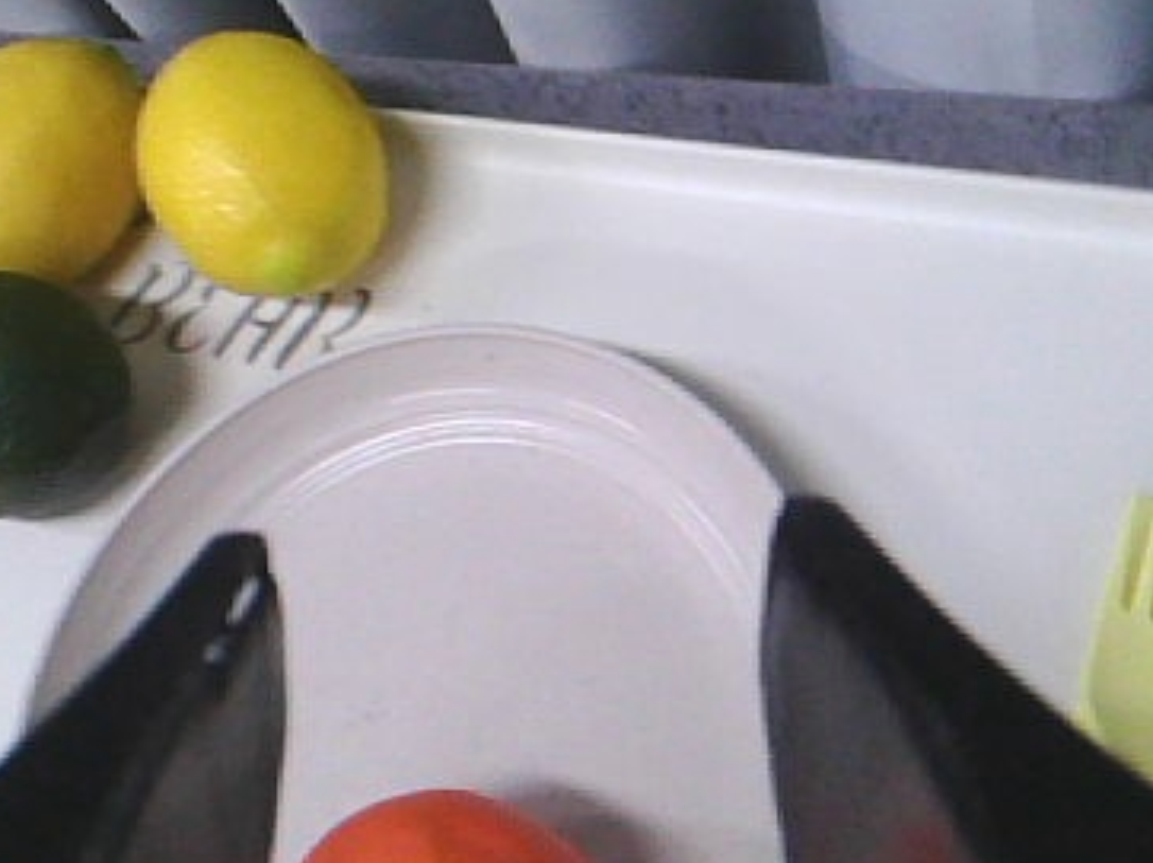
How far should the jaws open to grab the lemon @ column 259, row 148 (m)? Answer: Looks like 0.065m.
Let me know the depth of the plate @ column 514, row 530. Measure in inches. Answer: Estimated at 15.2in.
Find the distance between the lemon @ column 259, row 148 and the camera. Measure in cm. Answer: The lemon @ column 259, row 148 sits about 40.2cm away.
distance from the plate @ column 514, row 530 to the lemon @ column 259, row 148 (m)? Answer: approx 0.116m
